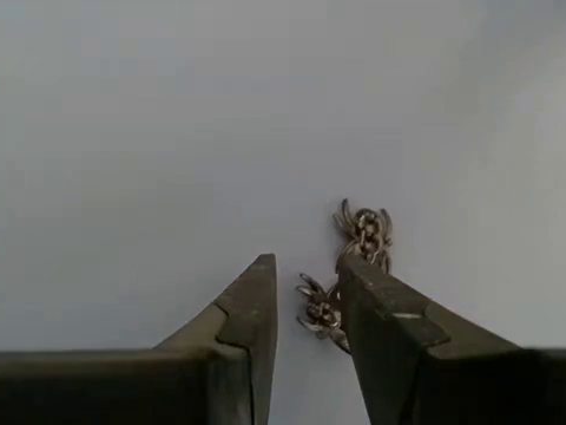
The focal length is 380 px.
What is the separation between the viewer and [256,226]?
0.447 ft

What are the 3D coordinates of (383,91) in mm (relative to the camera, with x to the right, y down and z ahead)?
(47, -57, 181)

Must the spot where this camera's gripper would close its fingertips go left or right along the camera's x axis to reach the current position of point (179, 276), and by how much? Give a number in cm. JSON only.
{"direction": "left", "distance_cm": 4.0}

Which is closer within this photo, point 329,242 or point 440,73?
point 329,242

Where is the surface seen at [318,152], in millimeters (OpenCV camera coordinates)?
(14, -24, 156)

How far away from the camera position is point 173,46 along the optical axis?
0.493 ft

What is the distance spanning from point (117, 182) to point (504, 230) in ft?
0.543

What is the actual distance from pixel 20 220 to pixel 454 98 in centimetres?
19.6

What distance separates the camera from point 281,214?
14.1 centimetres

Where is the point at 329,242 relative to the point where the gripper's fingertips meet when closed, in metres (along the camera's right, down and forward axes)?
(0.010, -0.007, 0.034)

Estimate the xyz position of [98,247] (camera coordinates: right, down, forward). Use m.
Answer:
(-0.057, 0.011, 0.116)

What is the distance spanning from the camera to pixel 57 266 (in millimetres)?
110

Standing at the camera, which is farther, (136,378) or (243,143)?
(243,143)

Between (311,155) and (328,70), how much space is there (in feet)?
0.153

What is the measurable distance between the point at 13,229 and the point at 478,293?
17.0 centimetres

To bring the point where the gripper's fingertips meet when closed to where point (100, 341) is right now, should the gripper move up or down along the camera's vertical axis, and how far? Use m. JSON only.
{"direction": "down", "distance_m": 0.019}

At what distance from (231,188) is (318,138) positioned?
0.147 feet

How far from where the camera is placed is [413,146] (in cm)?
17.6

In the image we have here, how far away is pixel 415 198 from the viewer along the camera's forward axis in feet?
0.544

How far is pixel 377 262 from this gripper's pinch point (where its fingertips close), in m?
0.047

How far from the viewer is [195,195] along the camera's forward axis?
0.132 meters

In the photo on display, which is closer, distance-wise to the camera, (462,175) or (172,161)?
(172,161)

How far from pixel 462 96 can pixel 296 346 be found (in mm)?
155

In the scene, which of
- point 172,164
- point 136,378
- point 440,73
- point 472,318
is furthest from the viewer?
point 440,73

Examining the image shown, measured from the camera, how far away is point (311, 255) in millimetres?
140

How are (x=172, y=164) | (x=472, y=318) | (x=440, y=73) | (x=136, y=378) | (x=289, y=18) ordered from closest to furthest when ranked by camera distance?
(x=136, y=378)
(x=172, y=164)
(x=472, y=318)
(x=289, y=18)
(x=440, y=73)

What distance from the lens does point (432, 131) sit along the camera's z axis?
183 mm
